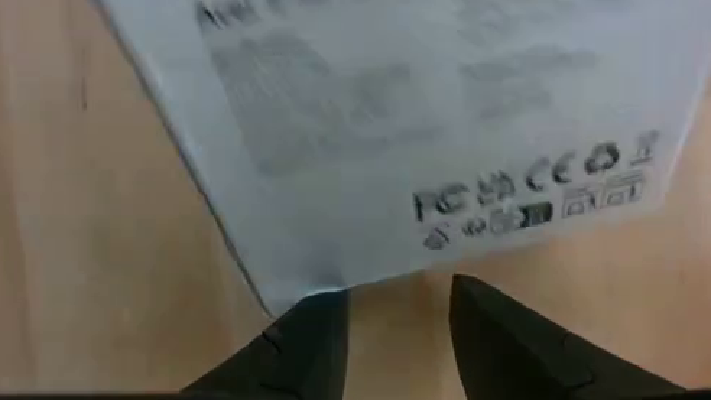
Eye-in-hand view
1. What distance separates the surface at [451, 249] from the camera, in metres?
0.083 metres
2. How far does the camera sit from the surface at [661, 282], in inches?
3.8 inches
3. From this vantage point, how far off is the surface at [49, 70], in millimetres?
100 millimetres
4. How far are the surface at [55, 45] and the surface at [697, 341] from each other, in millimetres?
148 millimetres
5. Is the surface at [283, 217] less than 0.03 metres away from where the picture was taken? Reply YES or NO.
NO
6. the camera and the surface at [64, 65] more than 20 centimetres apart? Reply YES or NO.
NO
